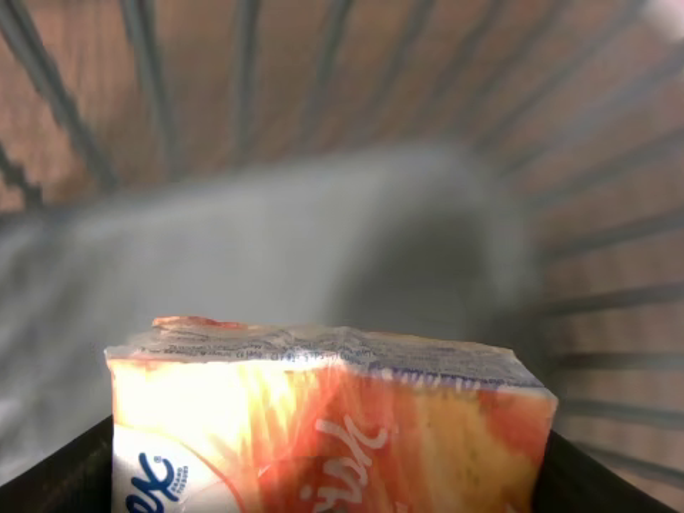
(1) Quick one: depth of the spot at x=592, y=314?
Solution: 0.286 m
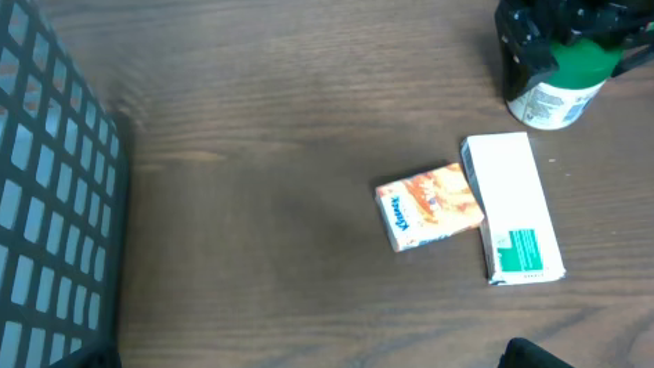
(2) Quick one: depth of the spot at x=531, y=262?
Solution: 0.345 m
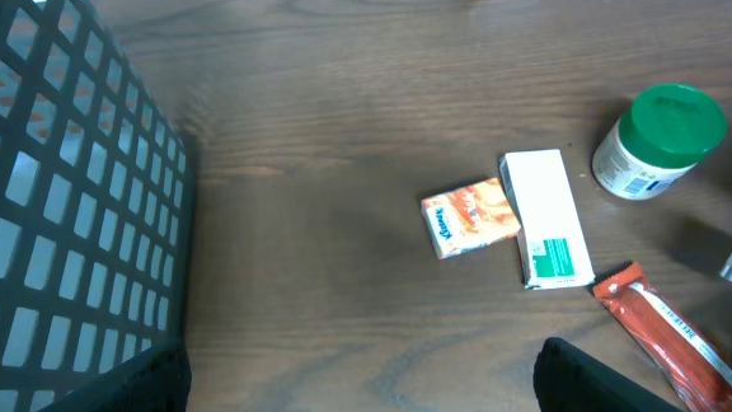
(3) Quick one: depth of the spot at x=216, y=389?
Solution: 0.352 m
